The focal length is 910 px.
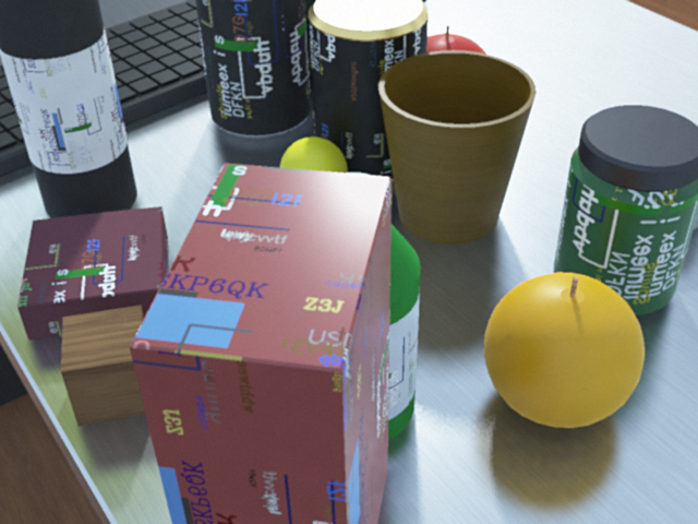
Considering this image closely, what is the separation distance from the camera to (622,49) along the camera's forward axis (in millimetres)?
745

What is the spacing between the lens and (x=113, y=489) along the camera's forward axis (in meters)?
0.42

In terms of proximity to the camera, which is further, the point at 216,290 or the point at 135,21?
the point at 135,21

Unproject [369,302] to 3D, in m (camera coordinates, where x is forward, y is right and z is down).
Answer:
(0.292, 0.006, 0.013)

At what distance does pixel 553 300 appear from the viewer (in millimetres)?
412

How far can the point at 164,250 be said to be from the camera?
52.4 centimetres

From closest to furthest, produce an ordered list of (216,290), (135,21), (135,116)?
1. (216,290)
2. (135,116)
3. (135,21)

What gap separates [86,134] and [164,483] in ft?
0.97

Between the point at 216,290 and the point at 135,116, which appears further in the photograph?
the point at 135,116

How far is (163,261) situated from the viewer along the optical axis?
509mm

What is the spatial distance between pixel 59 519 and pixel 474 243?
1.00 m

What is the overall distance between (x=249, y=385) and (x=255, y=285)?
0.108 feet

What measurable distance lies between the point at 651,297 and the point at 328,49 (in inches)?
9.24

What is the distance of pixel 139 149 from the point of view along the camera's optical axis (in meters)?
0.64

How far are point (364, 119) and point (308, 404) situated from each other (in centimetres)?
33.4

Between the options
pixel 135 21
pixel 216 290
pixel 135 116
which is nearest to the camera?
pixel 216 290

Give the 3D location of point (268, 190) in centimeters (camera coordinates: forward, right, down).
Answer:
(31.4, -2.8, -2.5)

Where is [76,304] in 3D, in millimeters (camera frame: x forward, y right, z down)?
(484, -145, 22)

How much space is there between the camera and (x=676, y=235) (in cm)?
46.3

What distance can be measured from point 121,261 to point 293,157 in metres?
0.13

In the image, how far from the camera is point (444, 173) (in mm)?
510

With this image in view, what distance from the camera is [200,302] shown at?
270 mm
